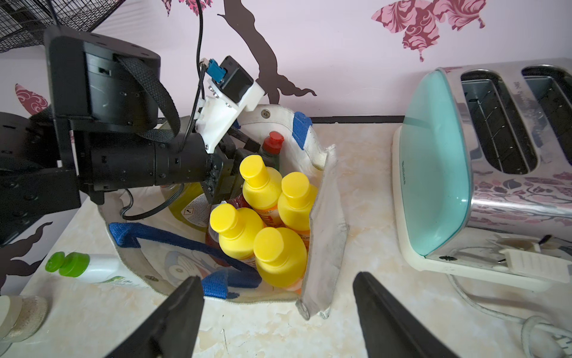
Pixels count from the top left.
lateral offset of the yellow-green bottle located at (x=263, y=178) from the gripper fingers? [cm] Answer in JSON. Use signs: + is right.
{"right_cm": -2.0}

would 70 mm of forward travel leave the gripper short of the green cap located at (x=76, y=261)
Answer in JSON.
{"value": true}

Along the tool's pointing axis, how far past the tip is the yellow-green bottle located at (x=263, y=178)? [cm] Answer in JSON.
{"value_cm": 14.0}

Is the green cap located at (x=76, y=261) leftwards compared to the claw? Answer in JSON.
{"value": true}

